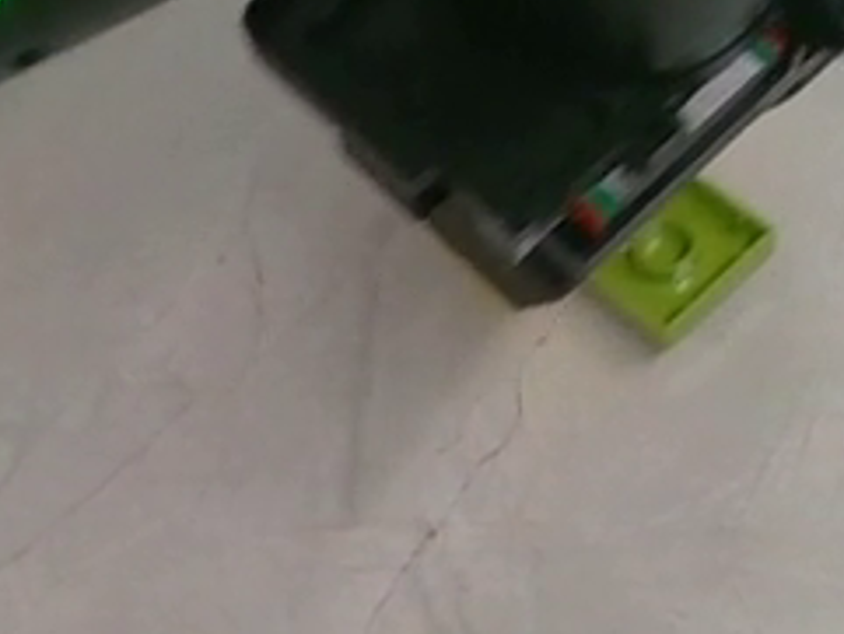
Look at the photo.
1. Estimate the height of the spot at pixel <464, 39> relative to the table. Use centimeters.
~10 cm
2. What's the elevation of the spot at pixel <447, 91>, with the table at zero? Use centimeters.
~10 cm
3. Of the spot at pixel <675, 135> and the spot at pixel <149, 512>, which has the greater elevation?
the spot at pixel <675, 135>
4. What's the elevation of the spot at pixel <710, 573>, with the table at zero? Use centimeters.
~0 cm
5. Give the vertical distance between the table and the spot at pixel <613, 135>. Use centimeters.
~10 cm
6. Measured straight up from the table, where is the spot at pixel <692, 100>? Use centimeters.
~9 cm
